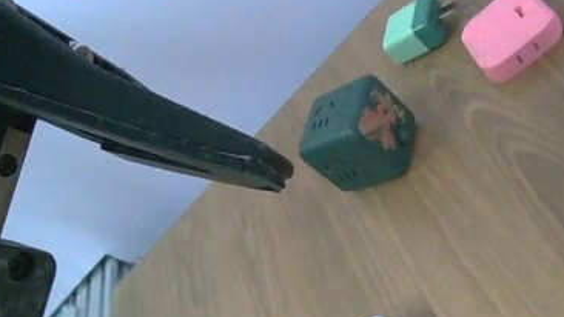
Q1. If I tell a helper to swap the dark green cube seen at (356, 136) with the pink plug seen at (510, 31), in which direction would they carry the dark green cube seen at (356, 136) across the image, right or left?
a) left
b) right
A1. b

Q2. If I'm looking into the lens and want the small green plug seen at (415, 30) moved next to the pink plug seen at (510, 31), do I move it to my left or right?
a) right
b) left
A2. b

